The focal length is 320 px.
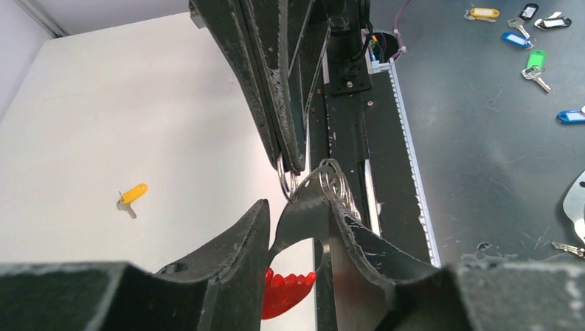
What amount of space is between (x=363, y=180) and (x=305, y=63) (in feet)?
1.124

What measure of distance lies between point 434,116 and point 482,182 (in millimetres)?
128

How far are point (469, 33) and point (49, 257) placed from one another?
83.0cm

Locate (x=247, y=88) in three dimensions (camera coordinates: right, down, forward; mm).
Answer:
(-17, -29, 119)

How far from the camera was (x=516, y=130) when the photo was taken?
1.498 feet

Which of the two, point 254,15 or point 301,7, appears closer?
point 254,15

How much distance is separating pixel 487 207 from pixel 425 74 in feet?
0.823

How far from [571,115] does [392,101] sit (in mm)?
253

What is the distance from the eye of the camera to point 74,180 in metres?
0.602

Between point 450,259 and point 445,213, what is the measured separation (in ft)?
0.205

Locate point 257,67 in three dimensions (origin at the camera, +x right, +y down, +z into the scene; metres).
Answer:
(-0.012, -0.035, 0.115)

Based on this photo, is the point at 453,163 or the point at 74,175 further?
the point at 74,175

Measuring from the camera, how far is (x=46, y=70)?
31.33 inches

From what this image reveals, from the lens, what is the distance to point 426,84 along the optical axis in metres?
0.530

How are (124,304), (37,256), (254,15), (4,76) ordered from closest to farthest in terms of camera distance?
(124,304) < (254,15) < (37,256) < (4,76)

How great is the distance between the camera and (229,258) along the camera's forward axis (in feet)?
0.267

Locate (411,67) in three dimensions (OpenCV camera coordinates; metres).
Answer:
(0.211, -0.174, 0.555)

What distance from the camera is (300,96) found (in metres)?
0.139

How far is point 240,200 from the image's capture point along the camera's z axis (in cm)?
50.7

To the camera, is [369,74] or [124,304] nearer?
[124,304]

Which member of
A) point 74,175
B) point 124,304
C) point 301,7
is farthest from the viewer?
point 74,175

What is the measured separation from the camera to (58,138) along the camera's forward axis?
666mm

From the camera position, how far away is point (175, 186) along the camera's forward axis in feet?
1.793
